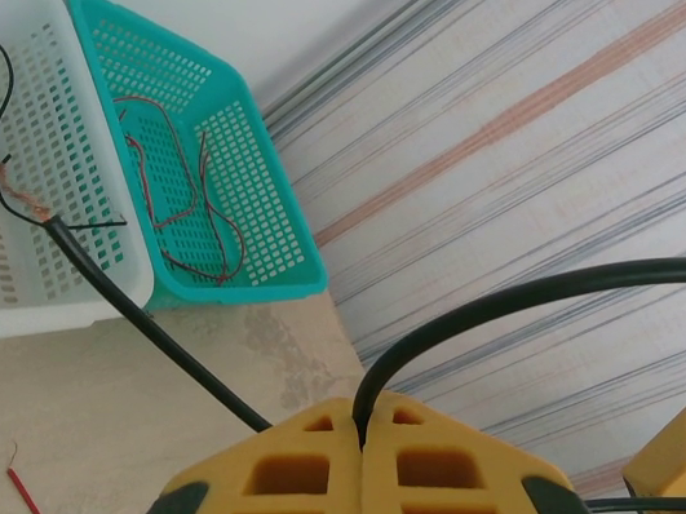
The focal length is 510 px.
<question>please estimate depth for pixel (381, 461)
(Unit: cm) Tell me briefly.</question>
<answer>Pixel (381, 461) sits about 6.8 cm away.</answer>
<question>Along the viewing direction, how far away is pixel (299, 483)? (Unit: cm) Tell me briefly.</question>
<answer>About 7.4 cm from the camera.</answer>
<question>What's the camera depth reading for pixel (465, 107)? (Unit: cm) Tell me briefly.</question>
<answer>Depth: 79.8 cm.</answer>
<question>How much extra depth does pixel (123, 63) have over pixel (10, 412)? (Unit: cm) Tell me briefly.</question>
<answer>Around 21.8 cm, I think.</answer>
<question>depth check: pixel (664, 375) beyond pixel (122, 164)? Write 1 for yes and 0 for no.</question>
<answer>1</answer>
